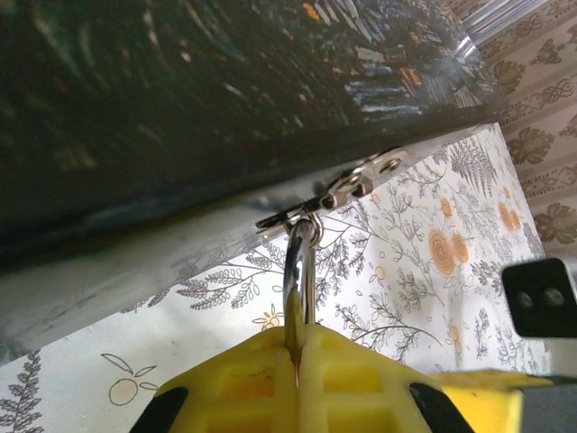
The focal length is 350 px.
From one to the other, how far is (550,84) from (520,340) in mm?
469

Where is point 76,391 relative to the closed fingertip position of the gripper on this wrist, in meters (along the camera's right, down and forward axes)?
(-0.066, 0.018, 0.010)

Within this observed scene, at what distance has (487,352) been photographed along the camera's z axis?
11.51 inches

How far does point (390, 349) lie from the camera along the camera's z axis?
0.21m

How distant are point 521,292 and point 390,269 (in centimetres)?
7.5

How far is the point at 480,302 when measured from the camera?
31.6 cm

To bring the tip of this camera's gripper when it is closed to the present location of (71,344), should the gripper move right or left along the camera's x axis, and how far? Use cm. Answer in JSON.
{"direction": "left", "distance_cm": 6.9}

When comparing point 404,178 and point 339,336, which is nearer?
point 339,336

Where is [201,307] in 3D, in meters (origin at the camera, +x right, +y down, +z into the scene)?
(-0.036, 0.036, 0.139)

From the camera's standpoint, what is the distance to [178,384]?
6.5 cm

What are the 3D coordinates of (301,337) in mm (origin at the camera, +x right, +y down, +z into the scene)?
(2, 28, 82)

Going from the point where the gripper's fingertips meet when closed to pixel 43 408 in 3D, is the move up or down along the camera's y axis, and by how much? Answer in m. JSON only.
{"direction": "down", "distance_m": 0.019}

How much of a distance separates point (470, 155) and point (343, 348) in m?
0.42

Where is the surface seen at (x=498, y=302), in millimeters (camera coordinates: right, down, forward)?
(203, 84, 342)

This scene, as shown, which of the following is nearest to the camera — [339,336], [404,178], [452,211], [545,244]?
[339,336]

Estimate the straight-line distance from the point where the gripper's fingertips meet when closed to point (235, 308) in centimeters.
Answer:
6.0

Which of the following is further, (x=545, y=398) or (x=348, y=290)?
(x=348, y=290)

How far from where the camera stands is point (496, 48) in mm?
657

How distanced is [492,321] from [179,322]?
0.981 feet

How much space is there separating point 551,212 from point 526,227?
0.389 feet

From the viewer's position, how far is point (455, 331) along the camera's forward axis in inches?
10.56

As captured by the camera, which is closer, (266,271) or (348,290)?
(266,271)

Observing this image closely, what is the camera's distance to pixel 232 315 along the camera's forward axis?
0.15 m

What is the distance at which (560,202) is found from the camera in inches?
22.12

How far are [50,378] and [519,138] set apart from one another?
0.72 metres

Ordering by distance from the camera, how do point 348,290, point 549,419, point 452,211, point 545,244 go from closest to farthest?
point 549,419 → point 348,290 → point 452,211 → point 545,244

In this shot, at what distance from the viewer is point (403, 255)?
252mm
